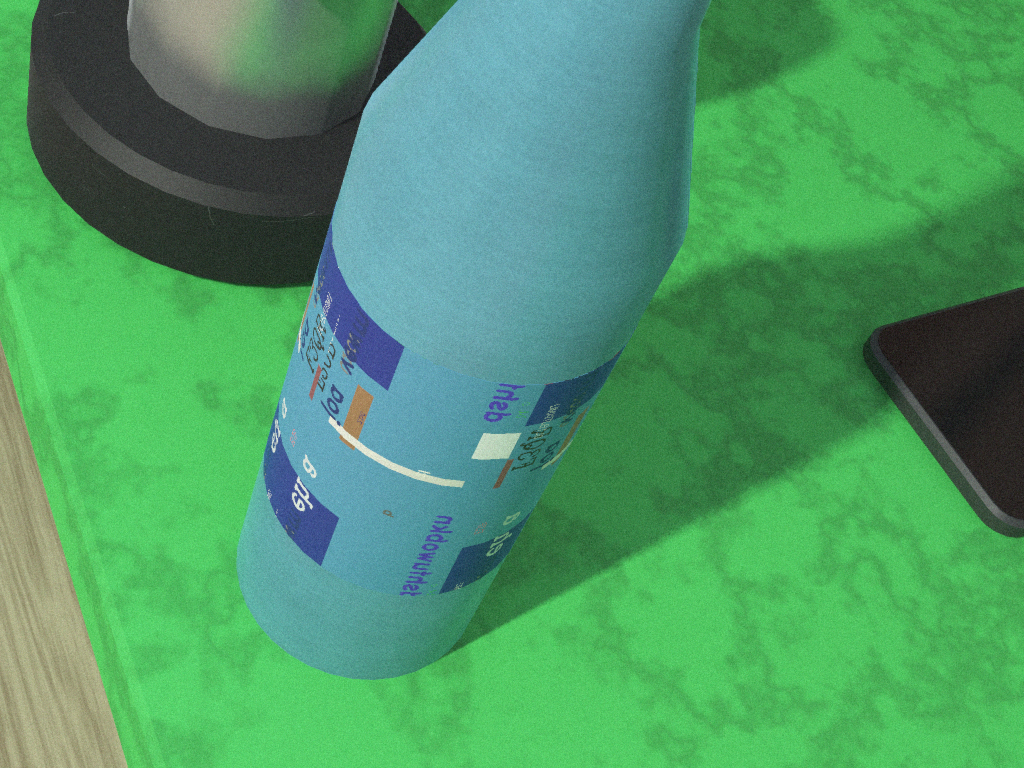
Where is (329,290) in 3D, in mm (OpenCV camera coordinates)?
(-33, -17, 265)

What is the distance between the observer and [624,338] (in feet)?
0.86

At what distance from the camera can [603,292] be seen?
0.24 metres

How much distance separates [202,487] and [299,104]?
103 millimetres

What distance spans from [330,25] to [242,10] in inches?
0.87

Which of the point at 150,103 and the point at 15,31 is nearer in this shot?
the point at 150,103

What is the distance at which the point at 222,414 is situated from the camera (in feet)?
1.23

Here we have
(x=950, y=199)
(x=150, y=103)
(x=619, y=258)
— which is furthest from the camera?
(x=950, y=199)

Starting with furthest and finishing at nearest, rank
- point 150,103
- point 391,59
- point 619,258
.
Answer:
point 391,59, point 150,103, point 619,258

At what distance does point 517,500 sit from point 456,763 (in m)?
0.08

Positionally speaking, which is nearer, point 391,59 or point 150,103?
point 150,103

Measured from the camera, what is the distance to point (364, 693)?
0.34 meters

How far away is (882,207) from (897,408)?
0.09 m

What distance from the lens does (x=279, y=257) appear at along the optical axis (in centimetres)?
39.1

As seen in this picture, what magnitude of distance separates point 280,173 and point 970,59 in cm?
32.3

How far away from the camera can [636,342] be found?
0.43 meters

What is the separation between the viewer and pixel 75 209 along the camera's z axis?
0.39 metres

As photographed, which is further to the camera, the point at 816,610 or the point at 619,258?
the point at 816,610

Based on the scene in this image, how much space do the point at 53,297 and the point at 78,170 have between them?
3.4 cm

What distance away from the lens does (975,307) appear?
1.561 ft

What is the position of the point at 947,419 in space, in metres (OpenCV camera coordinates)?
(0.131, 0.011, 0.440)

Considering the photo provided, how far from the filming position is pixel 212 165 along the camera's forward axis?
377 millimetres

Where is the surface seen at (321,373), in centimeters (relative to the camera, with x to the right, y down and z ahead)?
(-3.6, -0.2, 27.5)
